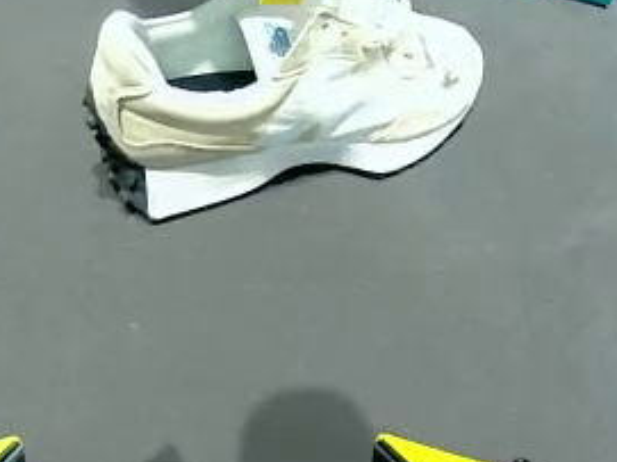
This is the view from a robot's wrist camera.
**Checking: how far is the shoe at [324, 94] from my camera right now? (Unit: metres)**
0.268 metres

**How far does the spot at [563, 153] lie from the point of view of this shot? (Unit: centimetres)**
38.0 centimetres

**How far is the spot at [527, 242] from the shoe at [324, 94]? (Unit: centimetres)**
18.0 centimetres

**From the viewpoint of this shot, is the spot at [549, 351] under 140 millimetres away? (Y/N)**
N

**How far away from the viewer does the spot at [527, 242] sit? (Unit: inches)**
12.9 inches

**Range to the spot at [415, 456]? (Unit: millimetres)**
101 millimetres

